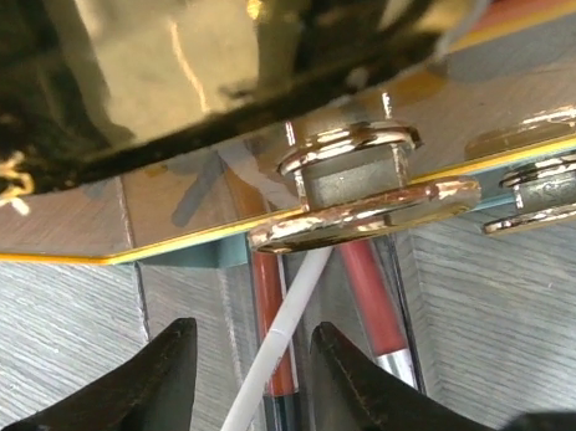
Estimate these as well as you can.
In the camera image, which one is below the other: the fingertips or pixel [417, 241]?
the fingertips
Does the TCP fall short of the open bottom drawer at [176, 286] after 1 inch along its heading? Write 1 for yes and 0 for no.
1
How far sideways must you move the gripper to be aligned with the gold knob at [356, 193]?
right 0.7 inches
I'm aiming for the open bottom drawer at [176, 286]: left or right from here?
left
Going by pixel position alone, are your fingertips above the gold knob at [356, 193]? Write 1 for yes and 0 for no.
0
